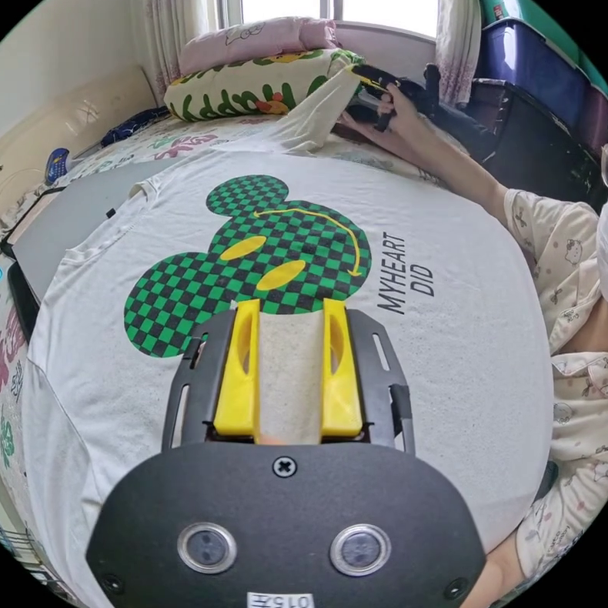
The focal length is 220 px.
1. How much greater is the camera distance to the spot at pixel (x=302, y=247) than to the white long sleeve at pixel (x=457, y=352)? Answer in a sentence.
Relative to the camera, the spot at pixel (x=302, y=247) is deeper than the white long sleeve at pixel (x=457, y=352) by 10.5cm.
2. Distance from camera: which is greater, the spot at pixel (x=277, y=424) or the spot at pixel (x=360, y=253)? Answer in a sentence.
Looking at the spot at pixel (x=277, y=424) and the spot at pixel (x=360, y=253), the one further back is the spot at pixel (x=360, y=253).
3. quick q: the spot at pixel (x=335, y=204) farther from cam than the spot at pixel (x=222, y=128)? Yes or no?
no
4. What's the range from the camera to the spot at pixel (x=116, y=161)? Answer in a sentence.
From the lens, the spot at pixel (x=116, y=161) is about 98.8cm away.
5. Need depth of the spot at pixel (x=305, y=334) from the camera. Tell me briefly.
The spot at pixel (x=305, y=334) sits 32.5cm from the camera.
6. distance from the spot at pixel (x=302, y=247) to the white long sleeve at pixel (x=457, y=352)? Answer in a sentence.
The direct distance between the spot at pixel (x=302, y=247) and the white long sleeve at pixel (x=457, y=352) works out to 34.6cm.
